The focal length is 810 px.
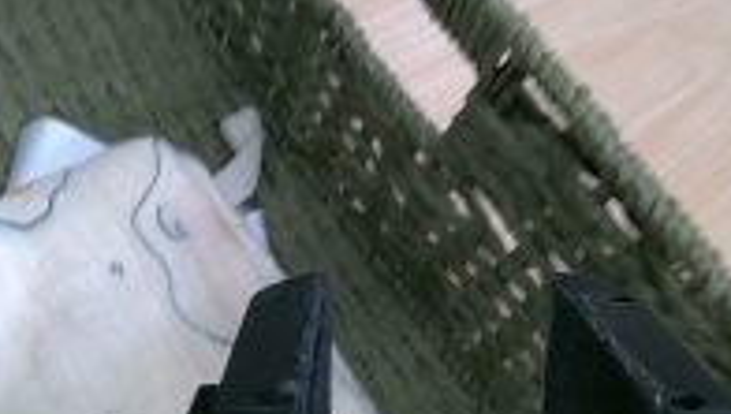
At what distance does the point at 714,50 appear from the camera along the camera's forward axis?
344mm

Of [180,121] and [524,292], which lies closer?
[524,292]

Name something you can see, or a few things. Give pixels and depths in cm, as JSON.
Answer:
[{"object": "cloth", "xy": [9, 404], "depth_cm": 19.4}]

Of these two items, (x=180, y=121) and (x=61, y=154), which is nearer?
(x=61, y=154)

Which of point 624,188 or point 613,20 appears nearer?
point 624,188

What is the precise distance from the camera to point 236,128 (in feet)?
0.824

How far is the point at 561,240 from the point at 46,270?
128 mm

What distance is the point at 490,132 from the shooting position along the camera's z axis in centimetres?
17.3

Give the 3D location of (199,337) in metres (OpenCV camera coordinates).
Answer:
(-0.044, 0.035, 0.213)

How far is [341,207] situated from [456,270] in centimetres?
5.0

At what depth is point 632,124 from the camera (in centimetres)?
31.3

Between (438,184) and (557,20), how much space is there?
0.153 m

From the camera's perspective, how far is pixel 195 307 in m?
0.215

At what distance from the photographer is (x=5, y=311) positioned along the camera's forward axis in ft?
0.656

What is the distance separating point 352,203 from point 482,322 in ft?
0.179

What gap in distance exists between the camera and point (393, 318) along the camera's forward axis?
0.247 meters

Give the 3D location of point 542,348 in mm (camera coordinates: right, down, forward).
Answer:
(45, 36, 205)

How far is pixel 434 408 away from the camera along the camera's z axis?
0.781 ft
